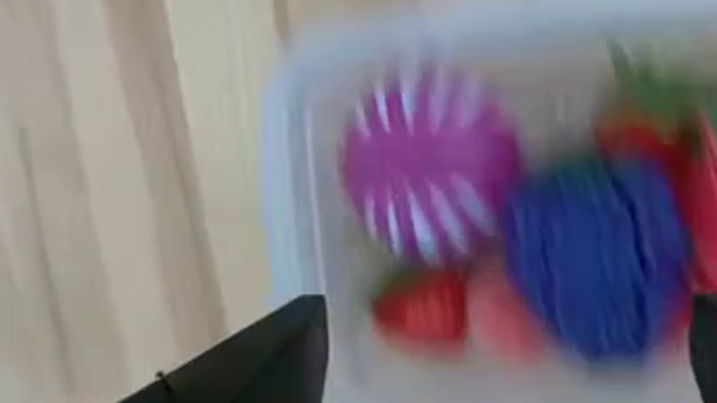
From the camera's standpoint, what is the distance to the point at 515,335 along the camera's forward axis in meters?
0.192

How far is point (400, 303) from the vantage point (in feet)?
0.674

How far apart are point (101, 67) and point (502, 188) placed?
0.546 ft

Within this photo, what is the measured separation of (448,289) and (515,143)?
48 millimetres

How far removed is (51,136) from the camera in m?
0.276

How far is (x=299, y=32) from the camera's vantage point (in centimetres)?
24.1

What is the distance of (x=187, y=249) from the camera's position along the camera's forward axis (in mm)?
261

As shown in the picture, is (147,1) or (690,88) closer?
(690,88)

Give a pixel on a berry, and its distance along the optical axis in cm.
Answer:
(423, 307), 20.3 cm

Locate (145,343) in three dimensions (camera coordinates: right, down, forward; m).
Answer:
(-0.080, 0.054, 0.269)

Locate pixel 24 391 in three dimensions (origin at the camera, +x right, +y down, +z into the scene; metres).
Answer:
(-0.133, 0.077, 0.288)

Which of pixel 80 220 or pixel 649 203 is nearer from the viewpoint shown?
pixel 649 203

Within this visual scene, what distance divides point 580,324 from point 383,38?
117 mm

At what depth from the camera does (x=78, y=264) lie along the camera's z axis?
0.906 ft

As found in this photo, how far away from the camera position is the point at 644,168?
0.166m

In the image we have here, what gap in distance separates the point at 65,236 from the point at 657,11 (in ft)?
0.757

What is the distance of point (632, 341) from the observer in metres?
0.170

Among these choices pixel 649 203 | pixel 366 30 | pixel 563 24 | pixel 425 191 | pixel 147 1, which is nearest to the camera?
pixel 649 203
